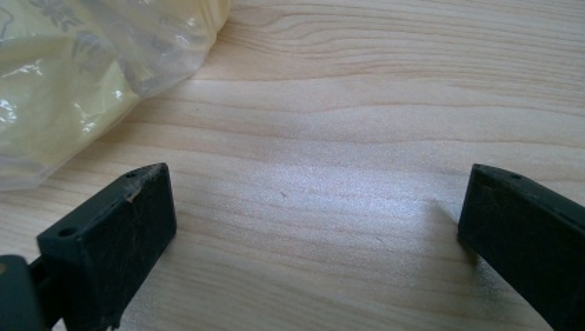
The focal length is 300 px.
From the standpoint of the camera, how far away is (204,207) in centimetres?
10.1

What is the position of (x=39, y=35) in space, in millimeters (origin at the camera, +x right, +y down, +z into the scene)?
(-67, -35, 79)

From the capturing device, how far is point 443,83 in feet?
0.40

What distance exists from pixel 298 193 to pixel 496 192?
2.22 inches

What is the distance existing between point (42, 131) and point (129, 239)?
0.05 m

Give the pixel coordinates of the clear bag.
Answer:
(90, 76)

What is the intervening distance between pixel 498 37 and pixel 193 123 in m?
0.14

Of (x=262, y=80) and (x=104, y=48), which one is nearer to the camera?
(x=104, y=48)

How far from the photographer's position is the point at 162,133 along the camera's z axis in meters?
0.11

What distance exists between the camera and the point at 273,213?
0.10 meters

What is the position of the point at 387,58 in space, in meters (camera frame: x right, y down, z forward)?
(0.041, -0.046, 0.129)

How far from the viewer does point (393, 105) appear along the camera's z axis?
0.12 meters

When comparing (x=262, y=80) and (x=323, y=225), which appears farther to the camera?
(x=262, y=80)

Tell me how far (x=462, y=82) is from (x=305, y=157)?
0.07 meters

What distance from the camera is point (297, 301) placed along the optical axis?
3.50 inches

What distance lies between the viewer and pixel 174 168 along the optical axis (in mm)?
106

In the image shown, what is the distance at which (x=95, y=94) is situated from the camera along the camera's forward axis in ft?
0.31

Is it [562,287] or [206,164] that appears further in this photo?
[206,164]
